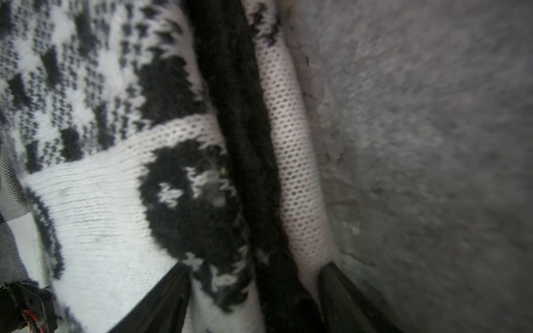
Tell me the along-axis distance from the gripper's tips to the folded black-and-white checked scarf seen at 100,231.
Options: 2.6 cm | 1.3 cm
Answer:
2.6 cm
how far is the folded black-and-white checked scarf seen at 100,231 off the gripper centerline, left or right?
Options: right 10.3 cm | left 10.3 cm
Answer:
left 10.3 cm
